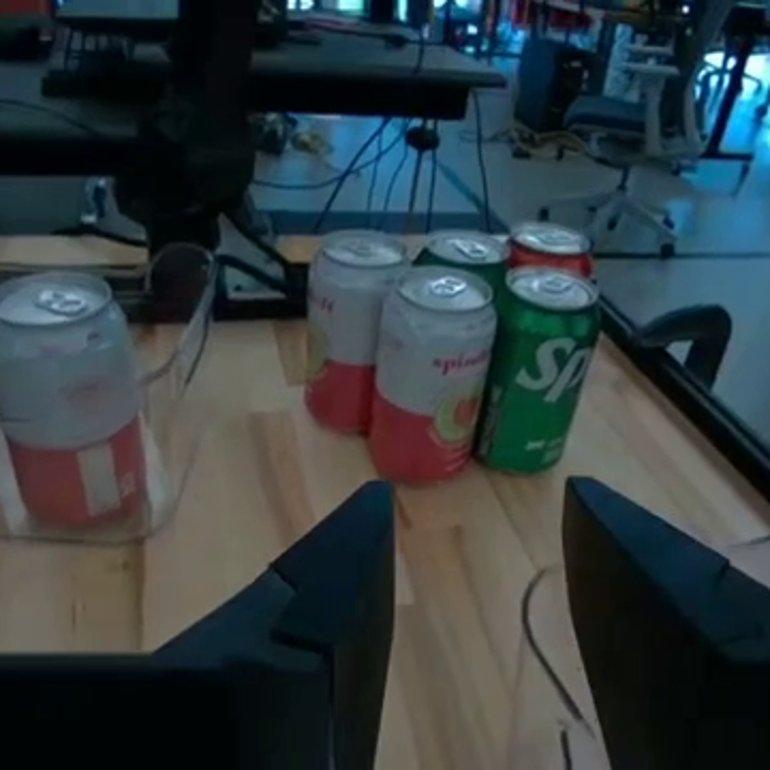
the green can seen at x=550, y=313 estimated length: 12.6 cm
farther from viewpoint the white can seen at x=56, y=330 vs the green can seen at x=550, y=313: the green can
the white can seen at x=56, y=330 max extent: 12.7 cm
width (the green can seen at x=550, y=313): 5.6 cm
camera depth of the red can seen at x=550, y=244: 46.2 cm
